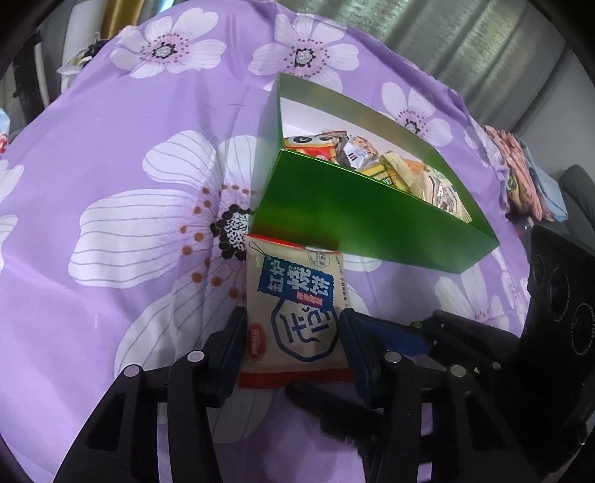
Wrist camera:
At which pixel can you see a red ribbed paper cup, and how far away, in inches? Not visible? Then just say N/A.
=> N/A
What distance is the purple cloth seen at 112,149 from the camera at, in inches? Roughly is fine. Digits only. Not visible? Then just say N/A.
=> 5
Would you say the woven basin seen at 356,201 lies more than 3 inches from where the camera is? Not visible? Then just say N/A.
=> N/A
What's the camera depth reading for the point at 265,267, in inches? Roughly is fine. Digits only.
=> 5
